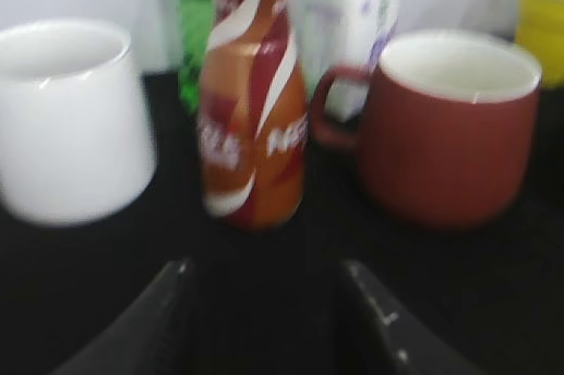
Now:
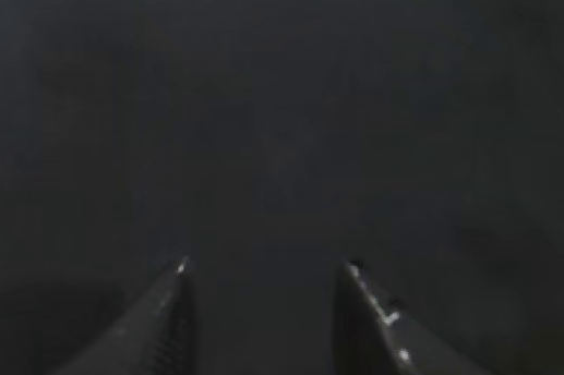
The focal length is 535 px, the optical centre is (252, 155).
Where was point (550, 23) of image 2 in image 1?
out of view
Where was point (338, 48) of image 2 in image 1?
out of view
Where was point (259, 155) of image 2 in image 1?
out of view
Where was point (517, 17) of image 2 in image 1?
out of view
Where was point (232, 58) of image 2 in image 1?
out of view
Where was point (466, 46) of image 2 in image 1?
out of view
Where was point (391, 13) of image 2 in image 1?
out of view
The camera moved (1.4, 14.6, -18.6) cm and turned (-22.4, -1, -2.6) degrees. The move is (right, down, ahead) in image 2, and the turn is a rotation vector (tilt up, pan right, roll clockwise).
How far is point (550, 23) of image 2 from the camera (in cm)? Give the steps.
Same point in image 1: out of view, so can't triangulate
Estimated depth: about 39.2 cm
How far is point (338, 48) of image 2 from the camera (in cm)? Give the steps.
Same point in image 1: out of view, so can't triangulate
Estimated depth: about 37.5 cm
